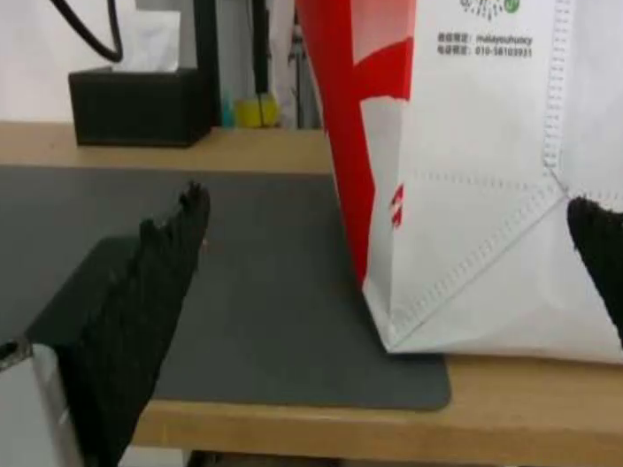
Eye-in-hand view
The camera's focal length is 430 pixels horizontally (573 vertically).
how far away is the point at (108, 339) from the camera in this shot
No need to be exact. 8 cm
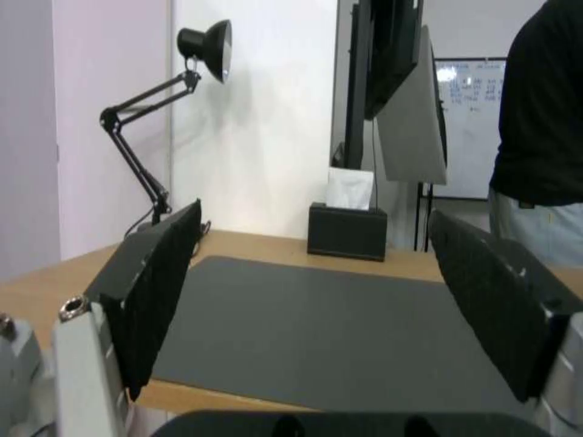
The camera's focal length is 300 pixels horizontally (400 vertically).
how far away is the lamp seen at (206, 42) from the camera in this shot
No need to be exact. 74 cm
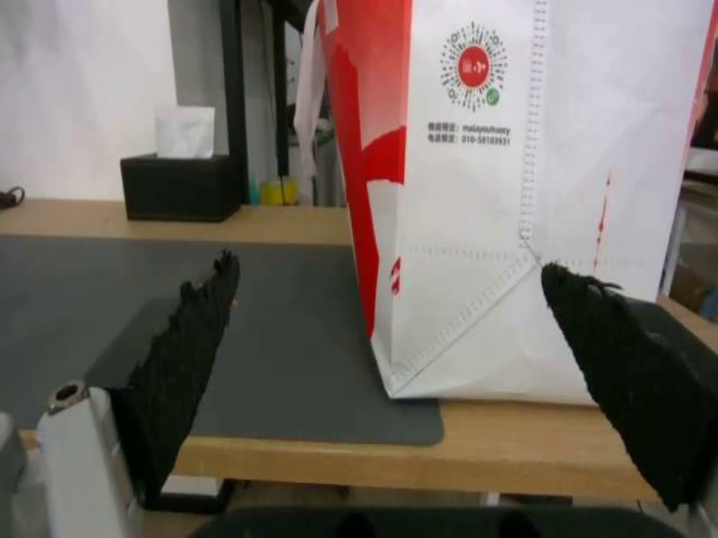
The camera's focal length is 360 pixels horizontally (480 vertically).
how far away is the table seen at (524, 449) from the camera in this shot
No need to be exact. 28 cm
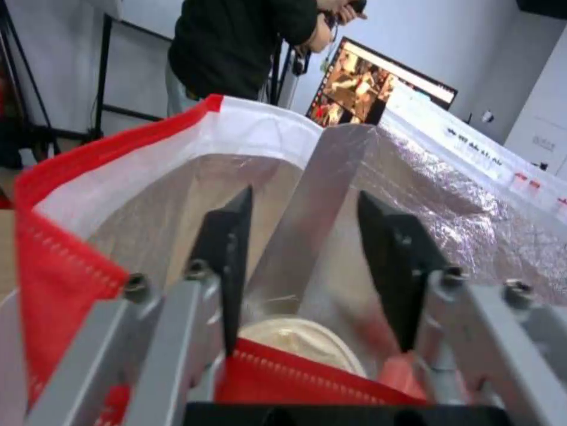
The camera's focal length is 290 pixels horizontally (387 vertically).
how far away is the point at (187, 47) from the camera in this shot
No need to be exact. 88 cm
